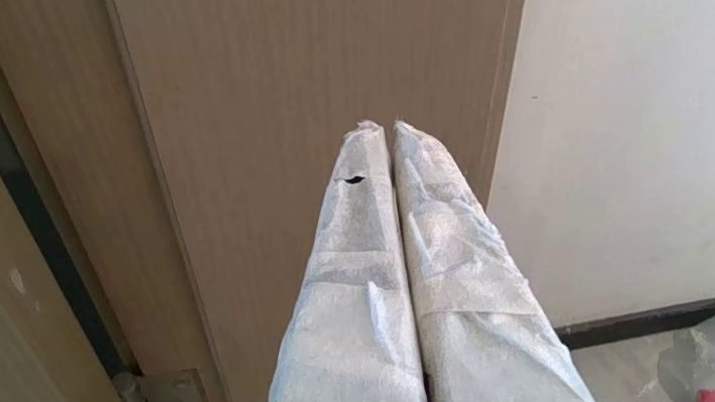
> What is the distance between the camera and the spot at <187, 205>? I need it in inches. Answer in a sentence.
It's 14.4 inches away.
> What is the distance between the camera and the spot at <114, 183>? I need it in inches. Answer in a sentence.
It's 14.3 inches away.
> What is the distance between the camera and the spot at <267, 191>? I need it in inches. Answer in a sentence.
It's 14.6 inches away.
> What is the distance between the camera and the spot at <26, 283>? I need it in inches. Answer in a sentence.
It's 13.4 inches away.
